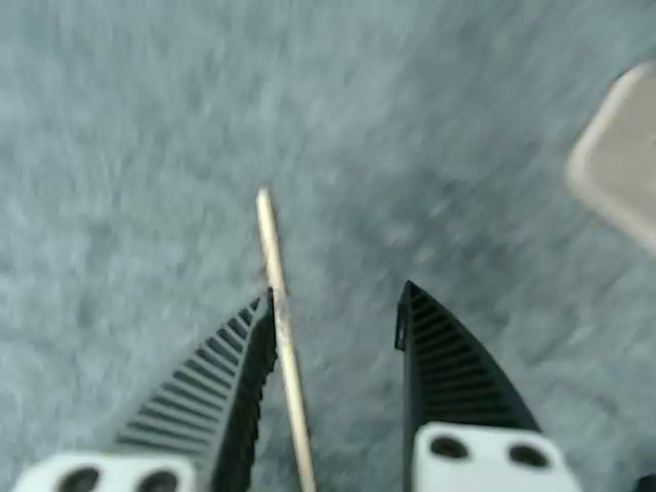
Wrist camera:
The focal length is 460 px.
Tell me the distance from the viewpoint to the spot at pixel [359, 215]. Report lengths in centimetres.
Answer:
20 cm.
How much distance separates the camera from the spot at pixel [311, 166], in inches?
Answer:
8 in.
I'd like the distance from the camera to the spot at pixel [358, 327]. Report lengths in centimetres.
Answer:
21 cm.
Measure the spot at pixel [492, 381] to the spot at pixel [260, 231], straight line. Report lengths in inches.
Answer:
5 in.
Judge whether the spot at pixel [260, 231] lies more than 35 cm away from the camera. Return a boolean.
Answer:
False
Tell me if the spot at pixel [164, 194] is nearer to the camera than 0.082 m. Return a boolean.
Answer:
False
